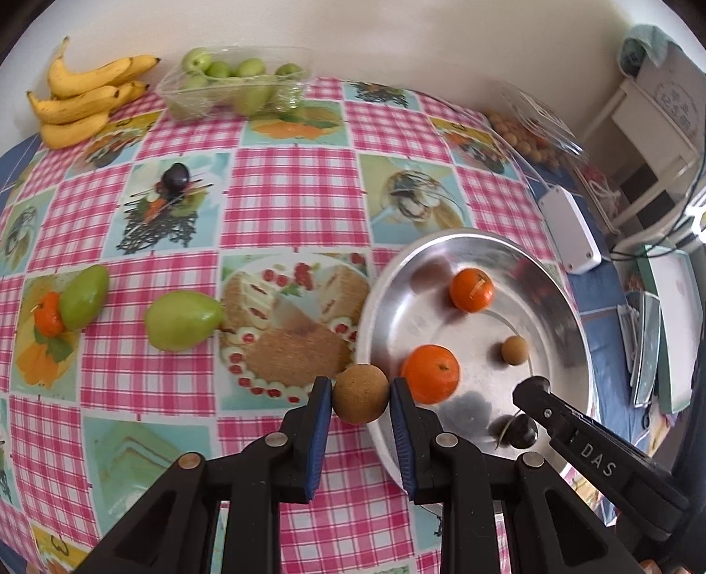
Query: Which of the spot at pixel (388, 536) and the spot at pixel (199, 165) is at the greater distance from the camera?
A. the spot at pixel (199, 165) B. the spot at pixel (388, 536)
Result: A
Query: Is the camera more than 40 cm away from the spot at pixel (310, 214)?
A. No B. Yes
Result: A
Query: In this picture, how far from the camera is the spot at pixel (568, 121)?
A. 41 cm B. 69 cm
Result: A
Query: If you stretched a string from the spot at pixel (199, 165) straight to the spot at pixel (447, 149), how long would it be?
A. 51 cm B. 29 cm
Result: B
Query: How far apart are the spot at pixel (310, 214) and the spot at pixel (388, 536) in real space, point to point?
A. 26 cm B. 58 cm C. 126 cm
Result: A
Query: The spot at pixel (282, 240) and the spot at pixel (447, 149): which is further from the camera?
A. the spot at pixel (447, 149) B. the spot at pixel (282, 240)
Result: A
Query: How far from the spot at pixel (568, 121) is the spot at pixel (294, 486)?
A. 226 cm B. 73 cm C. 128 cm
Result: B
Query: Tell me how far into the scene the spot at pixel (294, 486) sits, measured from the camera.
A. 6 cm B. 11 cm C. 2 cm D. 3 cm
Result: A
